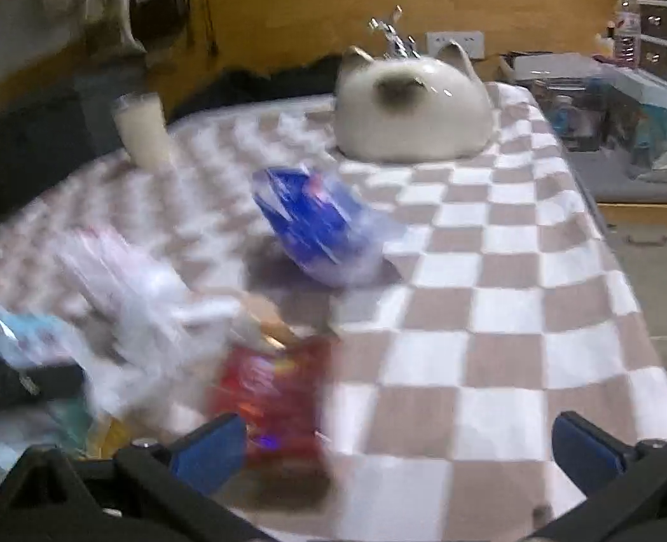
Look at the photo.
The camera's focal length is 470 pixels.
<question>Tell me the distance between the camera and the point at (x=503, y=367).</question>
<answer>~8.3 inches.</answer>
<question>Tell me the distance between the camera and the point at (x=495, y=277).</question>
<answer>~10.8 inches.</answer>
<question>Tell me the distance between the camera and the point at (x=393, y=491).</question>
<answer>~6.5 inches.</answer>
<question>Tell me the distance between the camera and the point at (x=156, y=418).</question>
<answer>~8.8 inches.</answer>
<question>Tell me the distance between the camera and the point at (x=659, y=63).</question>
<answer>~31.4 inches.</answer>
<question>Tell me the distance between the camera and the point at (x=566, y=326).</question>
<answer>~8.8 inches.</answer>
<question>If I'm looking through this camera, how far away is the point at (x=168, y=98)?</question>
<answer>~63.1 inches.</answer>
<question>How far are the point at (x=659, y=63) and the point at (x=495, y=277) from each other?</question>
<answer>~36.9 inches.</answer>
